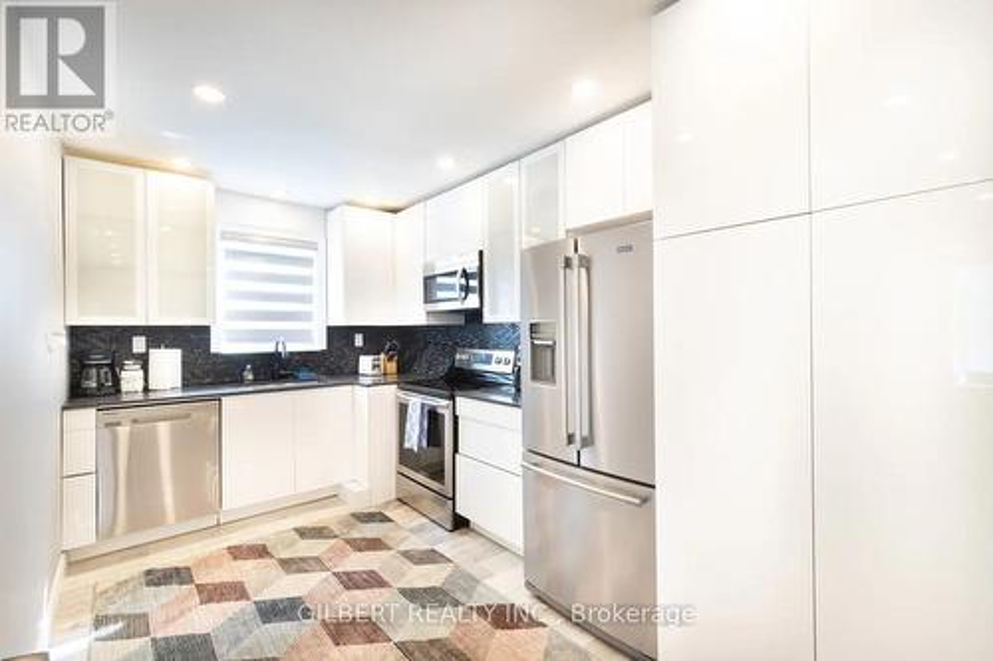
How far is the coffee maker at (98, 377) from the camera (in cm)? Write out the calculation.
Endpoints: (98, 352), (98, 396)
Physical span ~ 28.8 cm
Span in pixels = 396 - 352 = 44 px
Focal length ~ 470 px
Distance from the camera = focal length * physical span / span in pixels = 470 * 28.8 / 44 = 307.6 cm
